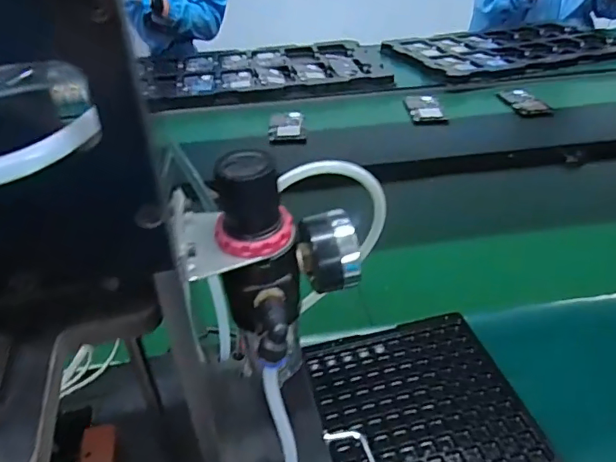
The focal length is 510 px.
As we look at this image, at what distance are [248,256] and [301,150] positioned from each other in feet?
2.254

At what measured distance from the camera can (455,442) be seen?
0.378 m

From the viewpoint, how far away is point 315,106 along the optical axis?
994mm

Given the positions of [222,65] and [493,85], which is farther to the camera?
[222,65]

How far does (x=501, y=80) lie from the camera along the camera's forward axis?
1.068 metres

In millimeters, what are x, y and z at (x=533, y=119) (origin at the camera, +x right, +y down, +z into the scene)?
(428, -210, 971)

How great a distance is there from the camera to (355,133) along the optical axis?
0.936 meters

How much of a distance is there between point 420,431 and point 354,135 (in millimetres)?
637

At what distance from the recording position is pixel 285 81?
3.550 feet

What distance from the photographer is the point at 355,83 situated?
1068 mm

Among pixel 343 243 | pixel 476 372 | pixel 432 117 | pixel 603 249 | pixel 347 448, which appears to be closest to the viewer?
pixel 343 243

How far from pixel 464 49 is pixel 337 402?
3.530ft

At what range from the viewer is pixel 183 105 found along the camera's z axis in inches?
39.68

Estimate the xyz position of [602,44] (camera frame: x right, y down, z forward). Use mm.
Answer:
(712, -450, 1238)

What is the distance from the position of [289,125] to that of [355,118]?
0.128 metres

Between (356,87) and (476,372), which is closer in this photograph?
(476,372)

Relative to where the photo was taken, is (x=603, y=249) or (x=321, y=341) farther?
(x=603, y=249)

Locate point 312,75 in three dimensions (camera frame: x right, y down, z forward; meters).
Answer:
(0.009, -0.335, 1.101)

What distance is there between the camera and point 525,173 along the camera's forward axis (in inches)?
32.29

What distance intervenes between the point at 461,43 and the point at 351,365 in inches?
42.69

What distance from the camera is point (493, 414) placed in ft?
1.293

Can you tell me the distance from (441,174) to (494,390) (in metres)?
0.448

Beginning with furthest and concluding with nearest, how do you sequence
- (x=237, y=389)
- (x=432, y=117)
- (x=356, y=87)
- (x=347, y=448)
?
(x=356, y=87) > (x=432, y=117) > (x=347, y=448) > (x=237, y=389)
